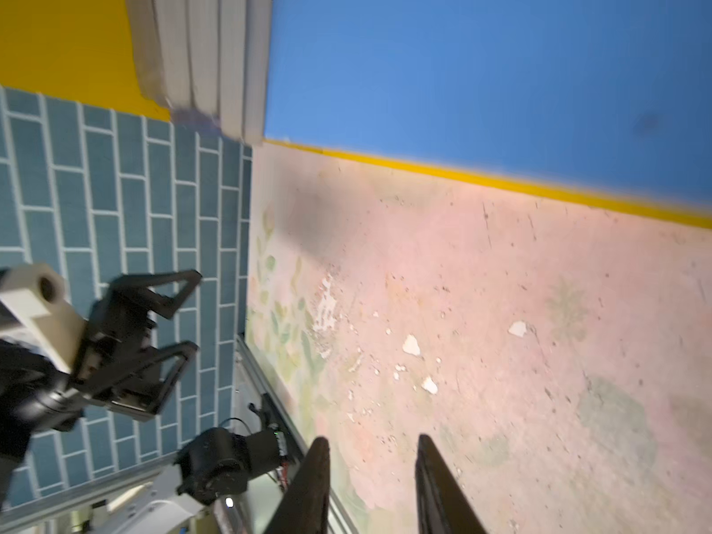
The brick wall located at 71,185 further away than the pinkish table located at 487,323?
yes
What's the length of the vector from the brick wall located at 71,185 to the navy books located at 209,61?
56.9 cm
Where along the depth axis is the navy books located at 209,61, counting from the camera?
12.1 cm
Check whether the distance from the camera to the spot at 242,289 is below 100 cm.
yes
How far from the pinkish table located at 487,323 is the spot at 260,445?
42.8 cm
Check whether the distance from the camera to the spot at 458,341 is below 33 cm.
yes
How far is the spot at 158,181 from me, looking through this camera?
57.9 cm
What's the camera's distance to the spot at 513,398?
19.6 cm
